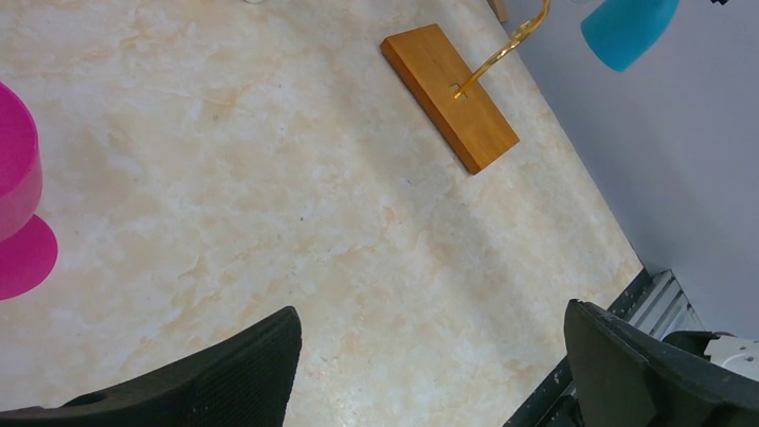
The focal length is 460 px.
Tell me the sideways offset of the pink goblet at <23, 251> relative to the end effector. left 30.4 centimetres
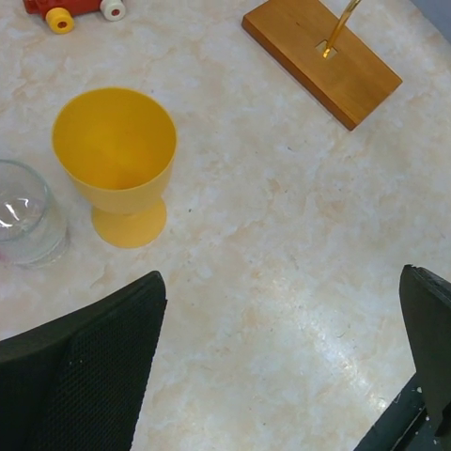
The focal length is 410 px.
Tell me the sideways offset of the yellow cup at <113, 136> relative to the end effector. left 14.8 centimetres
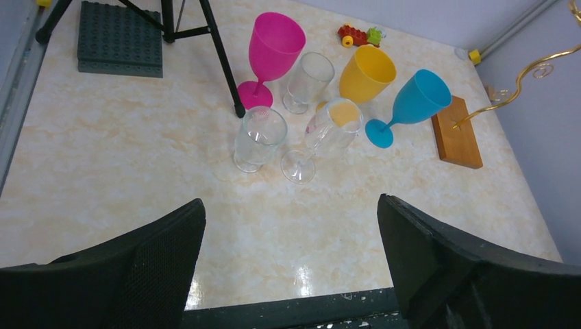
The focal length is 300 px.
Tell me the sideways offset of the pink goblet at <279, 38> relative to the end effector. left 2.7 centimetres
